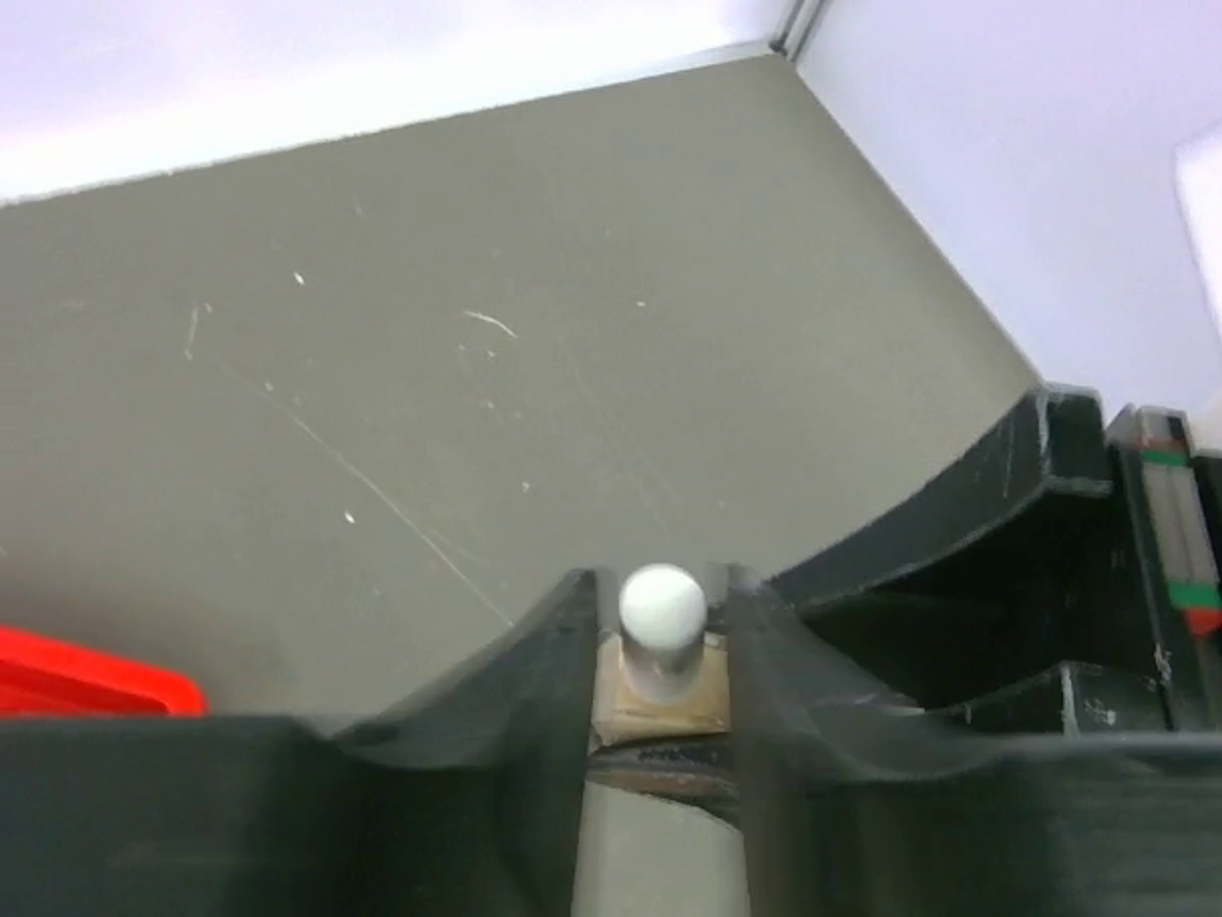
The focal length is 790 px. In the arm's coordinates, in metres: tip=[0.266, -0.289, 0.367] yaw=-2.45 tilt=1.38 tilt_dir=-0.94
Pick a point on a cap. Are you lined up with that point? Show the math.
Cap: at (662, 606)
Spot straight below the gripper: (491, 803)
Gap right in the picture ≈ -0.003 m
Gap up in the picture ≈ -0.008 m (as if seen from straight overhead; perspective puts the point's pixel above the landing spot)
Picture right, in the arm's axes = (cos(yaw), sin(yaw)) = (cos(-2.45), sin(-2.45)) = (-0.770, -0.638)
Picture up, in the arm's axes = (-sin(yaw), cos(yaw)) = (0.638, -0.770)
Move = gap right * picture right + gap up * picture up = -0.003 * (-0.770, -0.638) + (-0.008) * (0.638, -0.770) = (-0.003, 0.008) m
Goal = tip + move = (0.266, -0.289) + (-0.003, 0.008) = (0.263, -0.281) m
Length of the move = sqrt((-0.003)^2 + 0.008^2) = 0.009 m
Lined up (within 0.02 m)? 0.009 < 0.02, so yes
